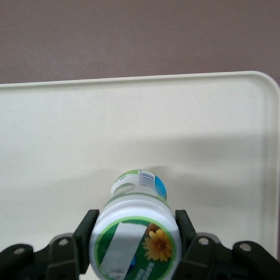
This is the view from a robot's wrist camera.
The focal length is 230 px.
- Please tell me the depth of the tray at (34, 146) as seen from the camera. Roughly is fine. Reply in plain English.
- The range from the camera to the tray at (34, 146) is 0.26 m.
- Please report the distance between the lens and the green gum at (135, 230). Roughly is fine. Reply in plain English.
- Measured from the camera, the green gum at (135, 230) is 0.13 m away.
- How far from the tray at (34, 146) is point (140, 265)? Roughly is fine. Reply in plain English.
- A straight line from point (140, 265) to the tray at (34, 146) would be 0.19 m long.
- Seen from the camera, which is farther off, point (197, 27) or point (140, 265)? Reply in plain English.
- Out of point (197, 27) and point (140, 265), the one further from the camera is point (197, 27).
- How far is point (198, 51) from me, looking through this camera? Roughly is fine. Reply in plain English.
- Along the camera's viewing axis, point (198, 51) is 0.24 m out.
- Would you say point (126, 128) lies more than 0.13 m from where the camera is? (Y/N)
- Y
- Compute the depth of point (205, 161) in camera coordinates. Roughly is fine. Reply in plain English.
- The camera sees point (205, 161) at a depth of 0.25 m.
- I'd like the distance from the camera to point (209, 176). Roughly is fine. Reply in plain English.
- The camera sees point (209, 176) at a depth of 0.25 m.
